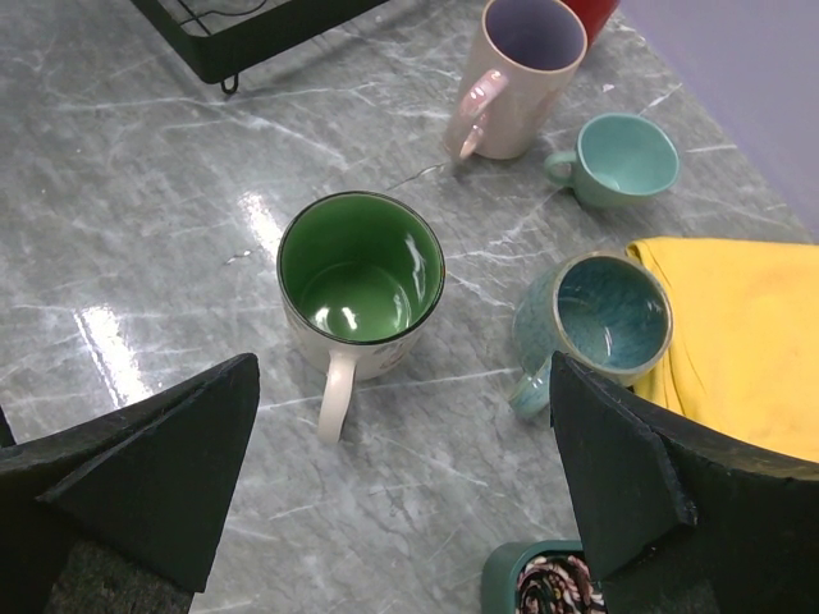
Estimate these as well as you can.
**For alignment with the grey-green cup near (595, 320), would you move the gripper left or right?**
Easy: right.

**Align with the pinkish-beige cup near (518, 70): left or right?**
My answer: right.

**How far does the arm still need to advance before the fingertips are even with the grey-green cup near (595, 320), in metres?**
Something like 0.183 metres.

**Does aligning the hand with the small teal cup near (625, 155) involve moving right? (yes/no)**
yes

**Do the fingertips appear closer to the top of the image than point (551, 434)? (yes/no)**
Yes.

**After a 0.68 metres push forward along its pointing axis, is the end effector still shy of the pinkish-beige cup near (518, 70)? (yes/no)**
no

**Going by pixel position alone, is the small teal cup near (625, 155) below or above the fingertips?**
The small teal cup near (625, 155) appears above the fingertips in the shot.

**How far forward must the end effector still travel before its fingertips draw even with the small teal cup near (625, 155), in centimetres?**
Roughly 32.8 centimetres.

